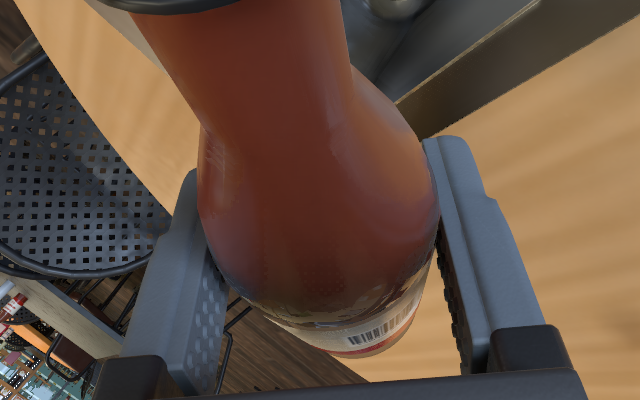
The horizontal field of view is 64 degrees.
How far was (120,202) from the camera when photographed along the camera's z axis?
1.114 m

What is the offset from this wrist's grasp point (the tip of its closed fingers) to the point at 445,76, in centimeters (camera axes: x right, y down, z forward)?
(3.7, -3.2, 2.8)

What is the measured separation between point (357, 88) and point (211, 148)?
21 mm

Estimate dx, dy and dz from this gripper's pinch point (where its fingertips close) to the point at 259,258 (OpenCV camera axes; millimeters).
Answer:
(-11, 15, -50)

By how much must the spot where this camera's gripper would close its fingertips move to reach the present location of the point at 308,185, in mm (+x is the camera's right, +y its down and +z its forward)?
(-3, 4, -64)

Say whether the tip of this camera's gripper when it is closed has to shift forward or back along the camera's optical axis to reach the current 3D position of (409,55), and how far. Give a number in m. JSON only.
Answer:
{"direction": "forward", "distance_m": 0.079}

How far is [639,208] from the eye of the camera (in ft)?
0.918

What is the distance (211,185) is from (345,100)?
0.025 m

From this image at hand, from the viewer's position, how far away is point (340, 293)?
8.6cm

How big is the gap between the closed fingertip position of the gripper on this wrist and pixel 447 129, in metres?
0.196

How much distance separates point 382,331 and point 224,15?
100 millimetres

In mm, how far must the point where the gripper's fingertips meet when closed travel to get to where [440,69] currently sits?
56

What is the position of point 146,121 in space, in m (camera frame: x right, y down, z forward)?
(-0.165, -0.075, 0.491)

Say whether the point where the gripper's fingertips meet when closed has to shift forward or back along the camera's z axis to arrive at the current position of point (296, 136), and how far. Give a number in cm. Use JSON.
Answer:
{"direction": "back", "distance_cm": 7.2}

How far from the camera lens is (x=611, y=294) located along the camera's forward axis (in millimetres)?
339

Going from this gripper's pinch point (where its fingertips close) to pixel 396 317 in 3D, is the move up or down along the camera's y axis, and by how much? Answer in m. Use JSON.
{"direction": "down", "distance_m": 0.033}

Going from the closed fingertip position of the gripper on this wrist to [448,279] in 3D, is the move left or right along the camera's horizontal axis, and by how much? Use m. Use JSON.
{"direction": "right", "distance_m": 0.023}

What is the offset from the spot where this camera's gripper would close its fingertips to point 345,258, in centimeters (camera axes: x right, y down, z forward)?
(0.2, 1.5, -5.1)

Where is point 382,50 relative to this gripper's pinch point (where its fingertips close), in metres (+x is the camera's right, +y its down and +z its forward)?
(0.029, -0.067, 0.121)

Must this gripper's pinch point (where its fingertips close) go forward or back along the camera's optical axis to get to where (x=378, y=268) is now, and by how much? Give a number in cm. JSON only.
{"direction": "back", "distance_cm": 4.5}
